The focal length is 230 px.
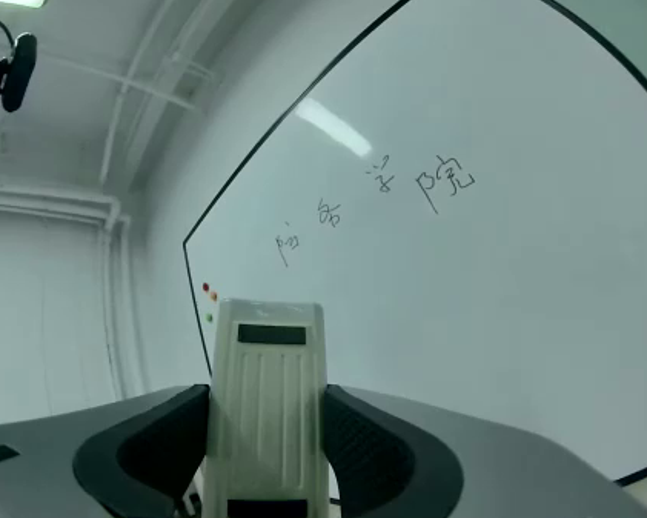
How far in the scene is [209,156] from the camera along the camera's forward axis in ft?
4.466

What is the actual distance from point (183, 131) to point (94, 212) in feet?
3.520

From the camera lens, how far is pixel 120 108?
1253 millimetres

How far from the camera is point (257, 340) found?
100 mm

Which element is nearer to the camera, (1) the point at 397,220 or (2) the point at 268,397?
(2) the point at 268,397

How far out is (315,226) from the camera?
45.9cm

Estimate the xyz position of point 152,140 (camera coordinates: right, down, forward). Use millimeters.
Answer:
(-1626, -1216, 1779)

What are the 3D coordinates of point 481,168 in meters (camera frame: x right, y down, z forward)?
(0.226, -0.126, 0.301)

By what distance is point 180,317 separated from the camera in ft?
4.741

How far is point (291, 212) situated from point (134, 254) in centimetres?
219.6

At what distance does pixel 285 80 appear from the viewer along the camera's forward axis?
3.399 ft

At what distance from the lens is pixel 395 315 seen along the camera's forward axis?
0.364 m

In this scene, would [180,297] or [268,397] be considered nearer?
[268,397]

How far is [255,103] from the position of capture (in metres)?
1.142

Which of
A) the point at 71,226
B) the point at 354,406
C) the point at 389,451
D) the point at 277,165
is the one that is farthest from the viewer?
the point at 71,226

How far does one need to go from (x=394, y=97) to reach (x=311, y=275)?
0.362 m

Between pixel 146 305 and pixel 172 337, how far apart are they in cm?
52.1

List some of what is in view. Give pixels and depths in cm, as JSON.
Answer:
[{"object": "white eraser", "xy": [265, 417], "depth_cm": 9.1}]
